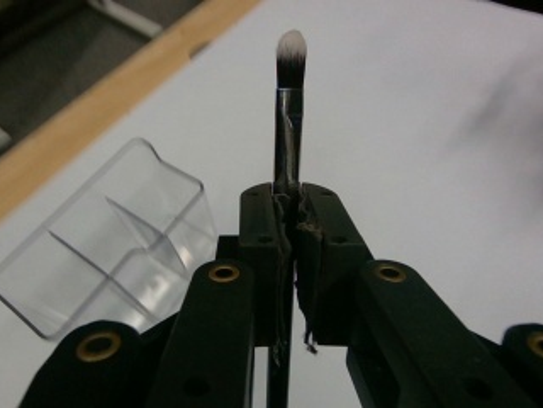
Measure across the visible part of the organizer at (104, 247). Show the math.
True size ≈ 13.0 cm
Opposite edges: (38, 333), (200, 180)
Size in pixels = √((200 − 38)² + (333 − 180)²) = 223 px
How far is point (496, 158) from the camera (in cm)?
34.8
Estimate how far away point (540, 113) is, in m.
0.374
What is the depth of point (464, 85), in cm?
40.2
